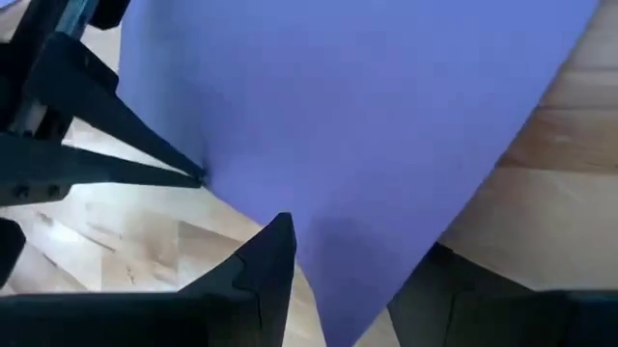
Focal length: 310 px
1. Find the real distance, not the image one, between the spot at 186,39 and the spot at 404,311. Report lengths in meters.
Measured point to point, the spot at 186,39 and the spot at 404,311 are 0.155 meters apart.
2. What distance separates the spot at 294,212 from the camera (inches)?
Looking through the camera, the spot at 294,212 is about 4.8 inches away.
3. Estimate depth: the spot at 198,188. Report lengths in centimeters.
The range from the camera to the spot at 198,188 is 15.9 centimeters.
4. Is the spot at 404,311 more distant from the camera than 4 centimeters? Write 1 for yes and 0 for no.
1
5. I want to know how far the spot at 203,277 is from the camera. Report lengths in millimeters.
From where the picture was taken, the spot at 203,277 is about 62 millimeters away.
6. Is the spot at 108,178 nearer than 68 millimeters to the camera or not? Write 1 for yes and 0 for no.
0
